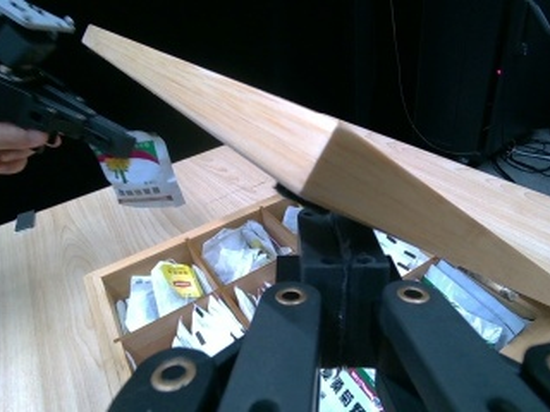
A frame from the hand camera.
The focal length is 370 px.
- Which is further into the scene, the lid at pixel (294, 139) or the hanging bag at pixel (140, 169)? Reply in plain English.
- Of the lid at pixel (294, 139) and the hanging bag at pixel (140, 169), the camera is farther from the hanging bag.
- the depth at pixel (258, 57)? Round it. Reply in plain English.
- The range from the camera to pixel (258, 57) is 118 cm.
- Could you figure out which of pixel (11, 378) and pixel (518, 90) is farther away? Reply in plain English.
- Comparing pixel (11, 378) with pixel (518, 90), the object at greater depth is pixel (518, 90).
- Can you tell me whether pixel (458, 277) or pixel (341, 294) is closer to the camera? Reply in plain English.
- Of pixel (458, 277) and pixel (341, 294), the camera is closer to pixel (341, 294).
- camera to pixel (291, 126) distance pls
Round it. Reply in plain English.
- From the lens, pixel (291, 126) is about 6 cm away.
